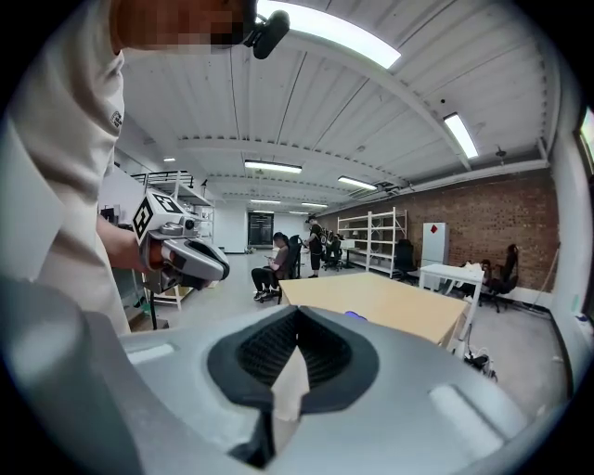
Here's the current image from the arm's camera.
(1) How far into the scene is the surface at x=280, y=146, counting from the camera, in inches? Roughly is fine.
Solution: Depth: 100 inches.
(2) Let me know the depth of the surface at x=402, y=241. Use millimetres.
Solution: 3359 millimetres, roughly.
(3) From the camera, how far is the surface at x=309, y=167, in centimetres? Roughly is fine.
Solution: That's 356 centimetres.
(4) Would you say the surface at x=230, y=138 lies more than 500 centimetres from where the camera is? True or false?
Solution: False
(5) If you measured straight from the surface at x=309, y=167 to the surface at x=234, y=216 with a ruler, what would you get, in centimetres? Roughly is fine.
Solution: They're about 366 centimetres apart.
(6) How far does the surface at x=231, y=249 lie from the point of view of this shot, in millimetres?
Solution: It's about 5555 millimetres away.
